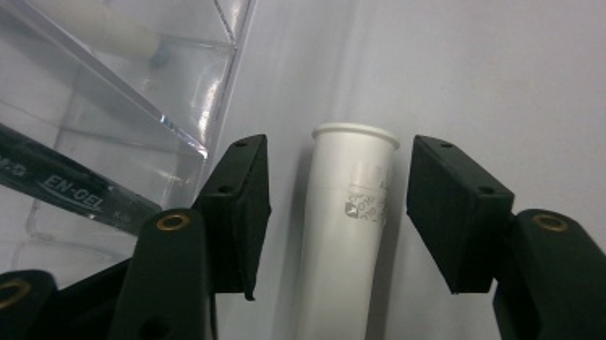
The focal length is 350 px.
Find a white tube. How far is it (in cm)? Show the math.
Position in the image: (355, 148)
Endpoints: (303, 245), (377, 253)
Size in pixels = √((377 - 303)² + (253 - 245)²) = 74 px
True size ≈ 2.0 cm
Distance from the camera = focal length · true size / size in pixels = 350 · 2.0 / 74 = 9.5 cm
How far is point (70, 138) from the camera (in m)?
0.128
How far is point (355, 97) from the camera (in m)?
0.126
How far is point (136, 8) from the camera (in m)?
0.138
